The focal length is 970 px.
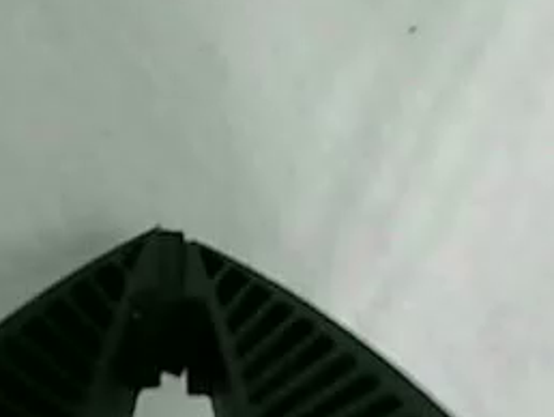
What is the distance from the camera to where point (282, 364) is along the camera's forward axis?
4.04 inches

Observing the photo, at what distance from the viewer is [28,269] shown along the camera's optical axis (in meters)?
0.135

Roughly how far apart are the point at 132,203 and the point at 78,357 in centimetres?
3.2

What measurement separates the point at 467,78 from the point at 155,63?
42mm

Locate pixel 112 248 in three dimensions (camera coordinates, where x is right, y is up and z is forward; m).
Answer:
(-0.022, -0.005, 0.132)

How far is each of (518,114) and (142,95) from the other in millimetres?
50

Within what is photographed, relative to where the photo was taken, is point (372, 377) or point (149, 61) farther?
point (149, 61)

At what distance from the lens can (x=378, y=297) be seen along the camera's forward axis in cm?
13.3

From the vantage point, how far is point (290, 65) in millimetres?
129

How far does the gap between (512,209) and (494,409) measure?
0.088 feet

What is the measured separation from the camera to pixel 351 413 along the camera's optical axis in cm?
9.7

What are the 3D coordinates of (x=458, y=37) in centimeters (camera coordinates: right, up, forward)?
(2.4, 2.2, 12.7)

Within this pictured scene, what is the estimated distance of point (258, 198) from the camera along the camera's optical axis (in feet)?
0.432

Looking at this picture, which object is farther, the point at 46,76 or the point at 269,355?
the point at 46,76

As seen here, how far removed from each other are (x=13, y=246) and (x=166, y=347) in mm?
31

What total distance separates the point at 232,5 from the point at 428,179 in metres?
0.035

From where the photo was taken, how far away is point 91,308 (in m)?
0.115

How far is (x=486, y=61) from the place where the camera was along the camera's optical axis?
12.7 cm

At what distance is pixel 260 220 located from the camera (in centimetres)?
13.2

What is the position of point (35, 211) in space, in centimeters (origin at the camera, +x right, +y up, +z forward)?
(-3.4, 0.0, 13.4)

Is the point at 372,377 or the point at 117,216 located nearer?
the point at 372,377
